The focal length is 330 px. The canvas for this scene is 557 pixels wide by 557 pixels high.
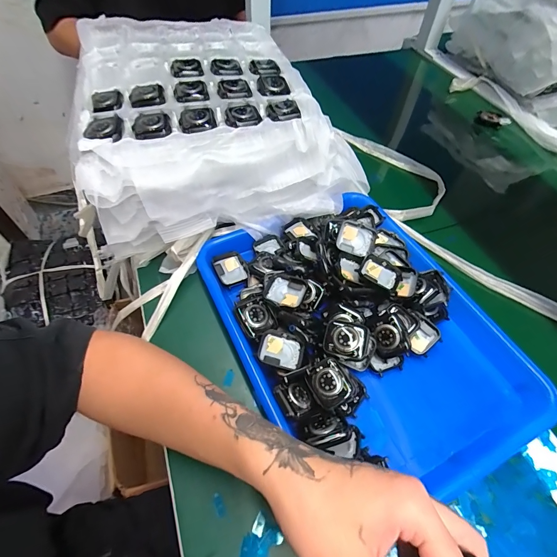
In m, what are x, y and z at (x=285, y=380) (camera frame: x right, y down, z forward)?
(0.007, 0.094, 0.304)

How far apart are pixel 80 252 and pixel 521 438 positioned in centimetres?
116.4

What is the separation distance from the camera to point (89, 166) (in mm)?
337

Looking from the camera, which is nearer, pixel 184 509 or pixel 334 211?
pixel 184 509

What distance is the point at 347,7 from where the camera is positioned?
1.232 metres

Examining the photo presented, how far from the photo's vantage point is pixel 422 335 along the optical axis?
34.9cm

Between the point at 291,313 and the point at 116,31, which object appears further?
the point at 116,31

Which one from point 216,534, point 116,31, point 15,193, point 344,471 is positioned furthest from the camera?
point 15,193

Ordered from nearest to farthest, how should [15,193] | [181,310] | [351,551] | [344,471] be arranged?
[351,551] < [344,471] < [181,310] < [15,193]

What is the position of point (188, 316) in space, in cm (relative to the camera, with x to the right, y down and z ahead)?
(-10.6, 4.5, 38.8)

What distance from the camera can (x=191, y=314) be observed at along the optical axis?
39.0 cm

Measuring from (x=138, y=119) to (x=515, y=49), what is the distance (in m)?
0.706

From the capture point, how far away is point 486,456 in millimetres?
276

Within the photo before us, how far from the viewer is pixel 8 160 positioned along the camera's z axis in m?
1.312

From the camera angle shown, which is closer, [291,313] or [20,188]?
[291,313]

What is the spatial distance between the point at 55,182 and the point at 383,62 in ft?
4.334

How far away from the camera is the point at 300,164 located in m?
0.375

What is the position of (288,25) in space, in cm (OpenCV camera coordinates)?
(3.6, -92.0, 120.2)

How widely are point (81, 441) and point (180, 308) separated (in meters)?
0.628

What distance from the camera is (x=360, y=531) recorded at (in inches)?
6.90

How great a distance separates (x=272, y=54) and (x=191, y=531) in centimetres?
55.6

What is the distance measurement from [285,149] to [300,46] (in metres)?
1.232

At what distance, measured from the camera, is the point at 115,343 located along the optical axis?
0.297 meters
